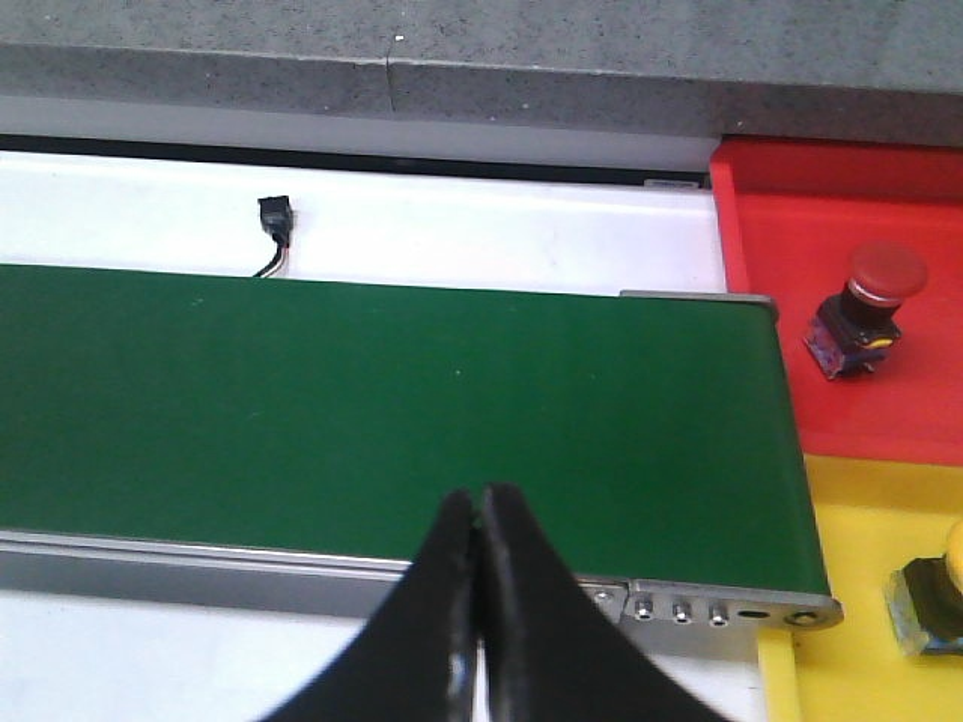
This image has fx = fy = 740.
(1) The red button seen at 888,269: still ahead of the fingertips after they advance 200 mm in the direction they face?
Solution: Yes.
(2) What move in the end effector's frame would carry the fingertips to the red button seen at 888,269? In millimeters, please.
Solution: It's 201 mm right, 26 mm down and 268 mm forward in the gripper's frame.
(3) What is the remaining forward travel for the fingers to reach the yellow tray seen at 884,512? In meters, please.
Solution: About 0.225 m, forward only.
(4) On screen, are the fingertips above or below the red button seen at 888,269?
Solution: In the image, the fingertips are below the red button seen at 888,269.
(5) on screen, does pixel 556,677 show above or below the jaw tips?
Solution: In the picture, pixel 556,677 is below the jaw tips.
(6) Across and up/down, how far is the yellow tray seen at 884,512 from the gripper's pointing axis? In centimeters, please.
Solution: You'd move 19.9 cm right and 14.0 cm down.
